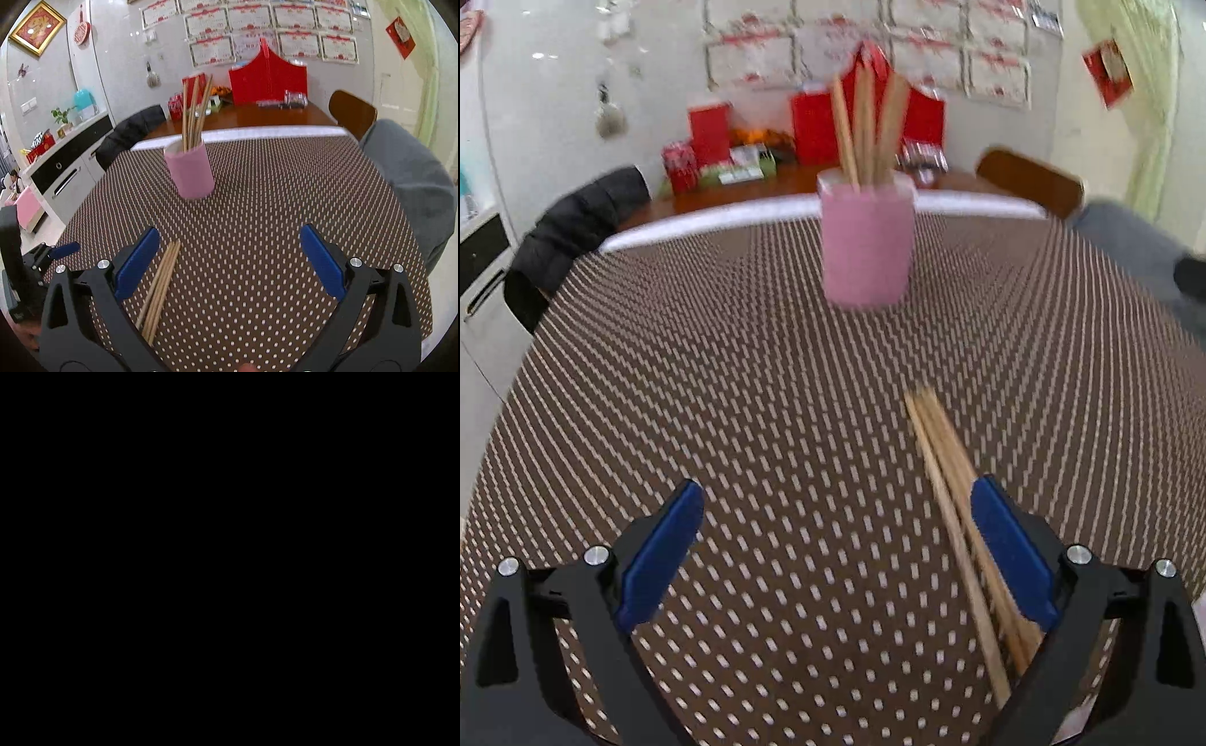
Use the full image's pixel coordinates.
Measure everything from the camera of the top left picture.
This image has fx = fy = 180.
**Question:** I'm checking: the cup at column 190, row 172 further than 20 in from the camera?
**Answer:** No

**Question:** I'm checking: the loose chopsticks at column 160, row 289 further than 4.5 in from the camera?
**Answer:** Yes

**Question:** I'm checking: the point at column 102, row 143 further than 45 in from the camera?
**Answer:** No

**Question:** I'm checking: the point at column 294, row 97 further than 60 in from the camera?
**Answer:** No

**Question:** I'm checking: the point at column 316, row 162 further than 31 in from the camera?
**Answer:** No

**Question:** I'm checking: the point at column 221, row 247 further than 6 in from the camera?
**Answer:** Yes

